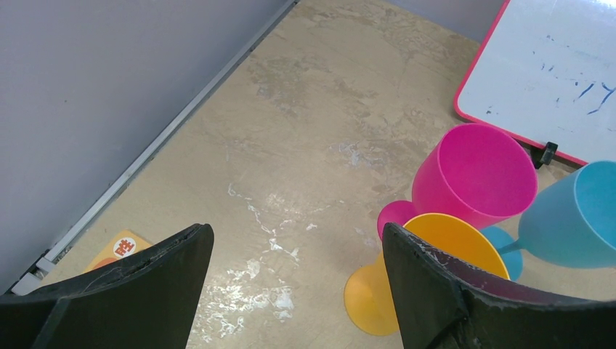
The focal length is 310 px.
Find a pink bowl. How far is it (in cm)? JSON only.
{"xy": [476, 177], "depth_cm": 29.7}
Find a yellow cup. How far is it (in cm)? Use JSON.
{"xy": [442, 229], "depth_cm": 22.9}
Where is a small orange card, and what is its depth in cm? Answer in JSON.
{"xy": [127, 243], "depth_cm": 33.6}
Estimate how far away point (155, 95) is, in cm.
41.2
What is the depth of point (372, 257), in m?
0.369
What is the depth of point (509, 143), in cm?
25.9
